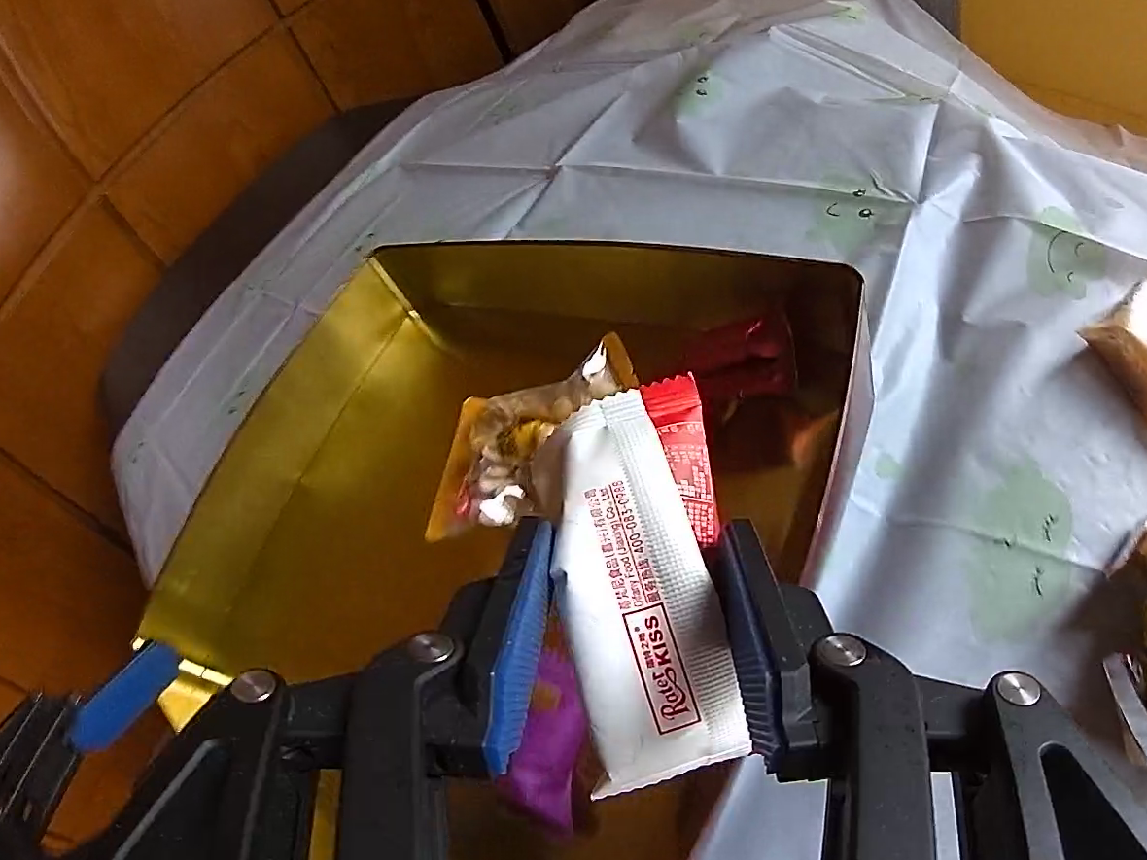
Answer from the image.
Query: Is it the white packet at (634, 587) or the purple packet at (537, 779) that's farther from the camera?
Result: the purple packet
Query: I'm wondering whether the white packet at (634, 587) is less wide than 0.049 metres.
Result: yes
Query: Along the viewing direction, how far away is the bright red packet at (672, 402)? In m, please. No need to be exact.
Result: approx. 0.13 metres
